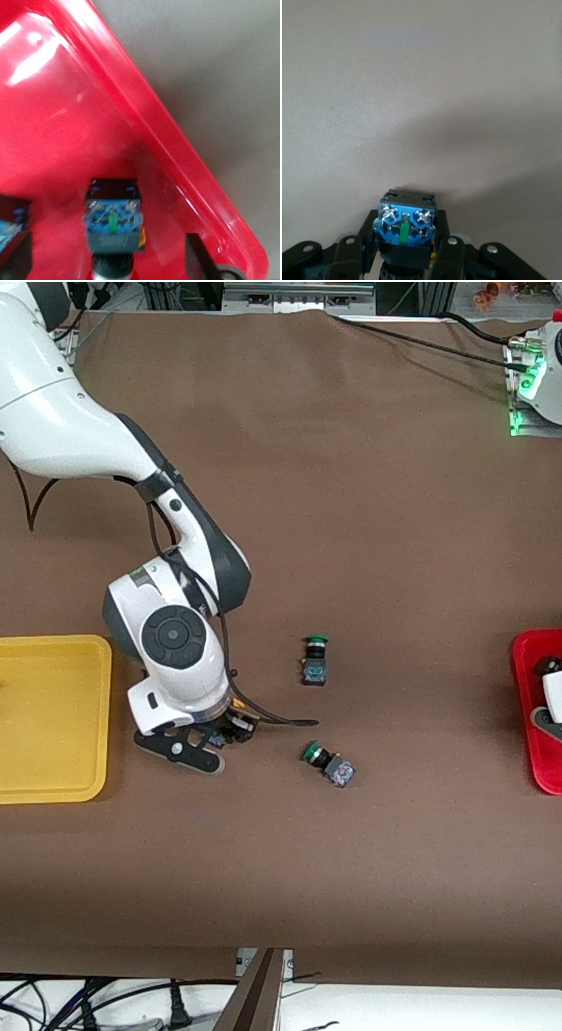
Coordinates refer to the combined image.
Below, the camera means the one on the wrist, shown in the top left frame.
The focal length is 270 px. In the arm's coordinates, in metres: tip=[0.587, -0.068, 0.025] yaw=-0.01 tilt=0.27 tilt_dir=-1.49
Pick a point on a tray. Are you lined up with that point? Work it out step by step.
Tray: at (7, 128)
Where the gripper would land: (109, 239)
Offset right in the image: about -0.063 m
Offset up in the image: about 0.064 m
Image right, in the arm's axes = (cos(yaw), sin(yaw)) = (cos(-0.01), sin(-0.01)) = (1.000, -0.010)
Image up, in the arm's axes = (-sin(yaw), cos(yaw)) = (0.010, 1.000)
Move = offset right * image right + offset up * image up = -0.063 * (1.000, -0.010) + 0.064 * (0.010, 1.000) = (-0.062, 0.065) m
New position = tip + move = (0.587, -0.068) + (-0.062, 0.065) = (0.525, -0.003) m
Distance to move = sqrt((-0.062)^2 + 0.065^2) = 0.090 m
Lined up (within 0.02 m)? 0.090 >= 0.02, so no
